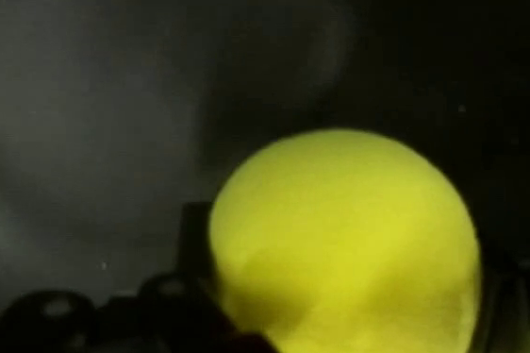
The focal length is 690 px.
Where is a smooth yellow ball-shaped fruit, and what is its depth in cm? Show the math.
Position in the image: (340, 226)
Opposite edges: (216, 267), (479, 267)
Size in the image = 479 - 216 = 263 px
Actual size ≈ 5.0 cm
Distance = focal length × actual size / size in the image = 690 × 5.0 / 263 = 13.1 cm
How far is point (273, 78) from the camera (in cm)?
17.1
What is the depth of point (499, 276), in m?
0.129
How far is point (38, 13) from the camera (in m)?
0.157
